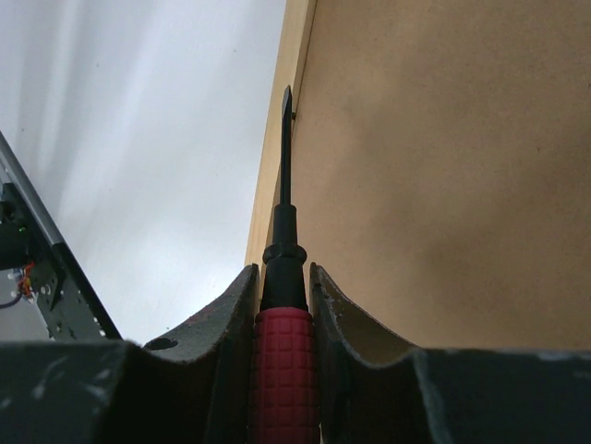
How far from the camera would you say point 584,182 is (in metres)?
0.137

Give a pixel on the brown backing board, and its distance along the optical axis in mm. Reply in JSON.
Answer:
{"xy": [443, 166], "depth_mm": 167}

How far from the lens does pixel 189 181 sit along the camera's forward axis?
28.4 centimetres

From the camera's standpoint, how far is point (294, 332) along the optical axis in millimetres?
112

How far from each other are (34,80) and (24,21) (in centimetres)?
7.0

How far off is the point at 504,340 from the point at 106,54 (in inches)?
15.17

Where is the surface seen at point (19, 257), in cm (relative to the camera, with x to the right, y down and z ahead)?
(-36.6, 4.3, 47.5)

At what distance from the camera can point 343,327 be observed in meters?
0.086

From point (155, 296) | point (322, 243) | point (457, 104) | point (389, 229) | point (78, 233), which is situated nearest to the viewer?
point (457, 104)

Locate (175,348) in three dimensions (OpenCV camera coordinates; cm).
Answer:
(-2.3, 2.4, 7.0)

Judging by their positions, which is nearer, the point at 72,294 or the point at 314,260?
the point at 314,260

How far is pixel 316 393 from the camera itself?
0.343 feet

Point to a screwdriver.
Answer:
(283, 177)

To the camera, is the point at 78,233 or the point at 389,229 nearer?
the point at 389,229

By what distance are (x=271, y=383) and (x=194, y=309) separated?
8.39 inches

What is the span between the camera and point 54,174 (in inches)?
17.30

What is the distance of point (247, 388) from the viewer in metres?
0.101

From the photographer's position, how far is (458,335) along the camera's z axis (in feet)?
0.562

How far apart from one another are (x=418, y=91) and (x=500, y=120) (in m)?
0.039
